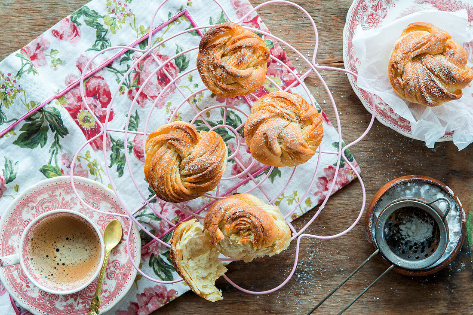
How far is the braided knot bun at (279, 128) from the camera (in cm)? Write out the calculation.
Edges: (244, 130), (323, 130)
Actual span ≈ 8.3 cm
Apparent span = 323 - 244 = 79 px
Focal length ≈ 930 px
Distance = focal length * actual span / apparent span = 930 * 8.3 / 79 = 97.7 cm
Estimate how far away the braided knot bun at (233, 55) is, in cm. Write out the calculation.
Edges: (232, 22), (232, 98)
Actual span ≈ 8.0 cm
Apparent span = 98 - 22 = 76 px
Distance = focal length * actual span / apparent span = 930 * 8.0 / 76 = 97.9 cm
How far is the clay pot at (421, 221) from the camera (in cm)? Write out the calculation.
Edges: (365, 224), (465, 224)
Actual span ≈ 11.2 cm
Apparent span = 465 - 365 = 100 px
Distance = focal length * actual span / apparent span = 930 * 11.2 / 100 = 104.2 cm
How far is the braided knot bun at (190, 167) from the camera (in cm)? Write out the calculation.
Edges: (144, 161), (227, 161)
Actual span ≈ 8.6 cm
Apparent span = 227 - 144 = 83 px
Distance = focal length * actual span / apparent span = 930 * 8.6 / 83 = 96.4 cm
